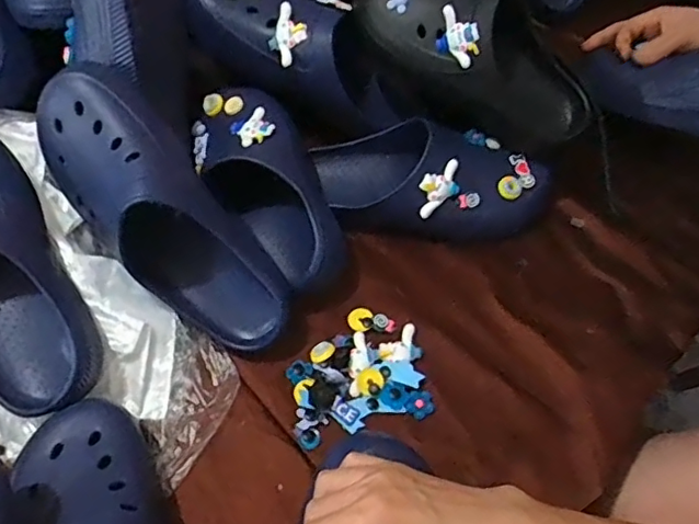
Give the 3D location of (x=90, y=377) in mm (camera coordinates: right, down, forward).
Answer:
(-215, 96, 508)

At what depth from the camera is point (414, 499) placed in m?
0.37

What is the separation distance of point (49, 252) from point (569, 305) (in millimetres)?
490

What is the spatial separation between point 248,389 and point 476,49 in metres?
0.39

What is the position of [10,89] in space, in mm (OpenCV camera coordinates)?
(-342, -174, 620)

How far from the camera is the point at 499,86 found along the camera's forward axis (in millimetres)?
613

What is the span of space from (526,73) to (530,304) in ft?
0.77

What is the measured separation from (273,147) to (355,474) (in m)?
0.34

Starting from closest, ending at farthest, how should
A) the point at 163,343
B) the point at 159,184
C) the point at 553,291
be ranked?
the point at 159,184 → the point at 163,343 → the point at 553,291

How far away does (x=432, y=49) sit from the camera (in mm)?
615

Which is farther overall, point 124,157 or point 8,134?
point 8,134

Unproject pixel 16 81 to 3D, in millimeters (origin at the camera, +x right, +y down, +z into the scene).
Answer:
(-342, -185, 631)

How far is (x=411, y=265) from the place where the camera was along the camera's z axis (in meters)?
0.65

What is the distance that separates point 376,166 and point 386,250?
9.6 centimetres

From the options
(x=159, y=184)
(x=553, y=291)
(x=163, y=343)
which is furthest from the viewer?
(x=553, y=291)

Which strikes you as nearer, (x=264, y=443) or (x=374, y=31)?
(x=264, y=443)

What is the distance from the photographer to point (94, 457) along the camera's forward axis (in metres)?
0.47

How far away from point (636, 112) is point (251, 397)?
55.5cm

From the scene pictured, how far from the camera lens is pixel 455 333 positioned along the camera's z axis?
1.997 ft

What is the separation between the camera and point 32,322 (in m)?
0.52

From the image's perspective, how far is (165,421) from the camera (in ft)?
1.78

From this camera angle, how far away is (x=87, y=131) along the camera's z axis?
1.695ft

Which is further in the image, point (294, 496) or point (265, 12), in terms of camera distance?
point (265, 12)
